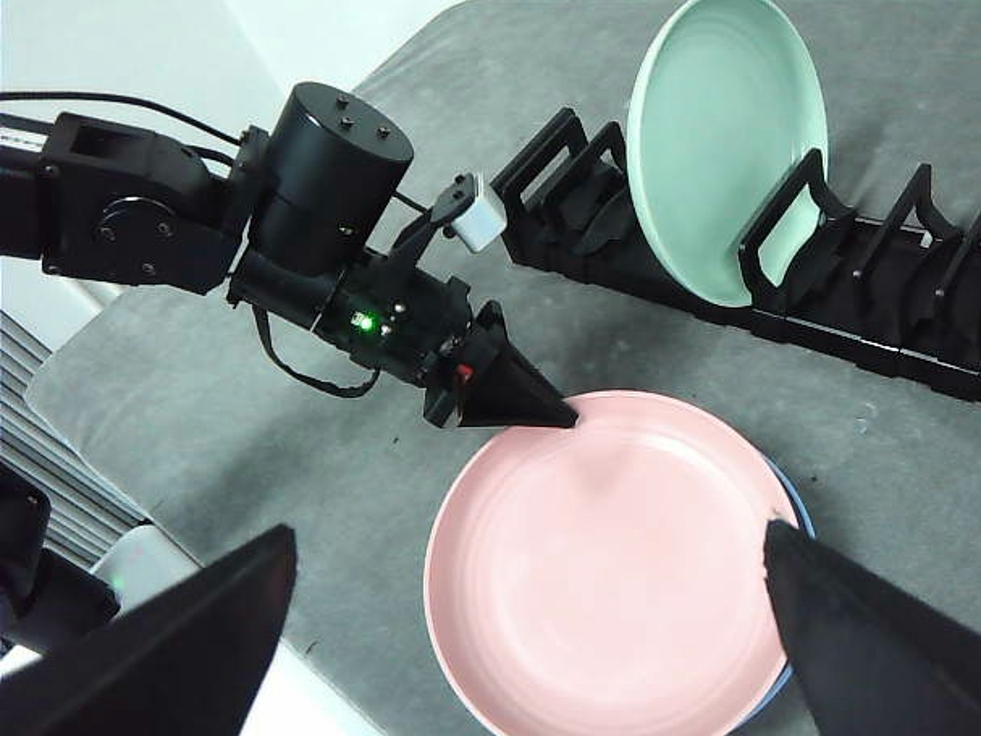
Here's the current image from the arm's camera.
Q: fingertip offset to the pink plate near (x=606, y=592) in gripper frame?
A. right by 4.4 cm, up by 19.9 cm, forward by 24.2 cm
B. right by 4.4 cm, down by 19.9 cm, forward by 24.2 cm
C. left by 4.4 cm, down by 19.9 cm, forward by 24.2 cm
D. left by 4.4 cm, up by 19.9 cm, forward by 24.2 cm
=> B
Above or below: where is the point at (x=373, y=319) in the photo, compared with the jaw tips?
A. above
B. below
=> A
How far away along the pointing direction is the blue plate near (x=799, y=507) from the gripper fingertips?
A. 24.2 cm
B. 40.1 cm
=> A
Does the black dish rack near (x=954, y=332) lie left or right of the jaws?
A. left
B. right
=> B
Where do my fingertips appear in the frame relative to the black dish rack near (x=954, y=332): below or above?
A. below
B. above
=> A
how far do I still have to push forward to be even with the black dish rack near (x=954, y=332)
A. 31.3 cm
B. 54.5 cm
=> A
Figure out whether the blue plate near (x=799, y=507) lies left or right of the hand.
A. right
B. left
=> A
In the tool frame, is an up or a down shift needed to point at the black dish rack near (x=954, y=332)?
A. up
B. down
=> B
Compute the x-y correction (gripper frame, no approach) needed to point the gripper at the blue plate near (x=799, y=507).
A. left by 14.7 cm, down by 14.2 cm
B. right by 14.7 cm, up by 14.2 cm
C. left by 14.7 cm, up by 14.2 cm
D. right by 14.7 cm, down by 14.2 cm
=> D
